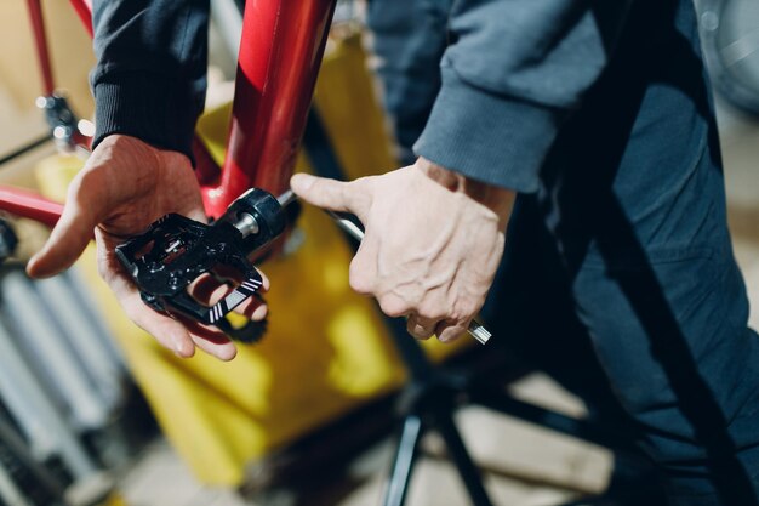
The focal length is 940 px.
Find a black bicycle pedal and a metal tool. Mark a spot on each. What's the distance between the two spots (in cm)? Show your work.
Black bicycle pedal: pixel (203, 256), depth ≈ 66.4 cm
Metal tool: pixel (359, 238), depth ≈ 70.8 cm
Offset across the image ≈ 11.0 cm
Depth offset = 70.8 − 66.4 = 4.4 cm
Straight-line distance = √(offset across the image² + depth offset²) = √(11.0² + 4.4²) = 11.8 cm
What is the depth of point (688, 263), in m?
0.733
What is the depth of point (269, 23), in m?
0.730
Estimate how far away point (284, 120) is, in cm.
77.2
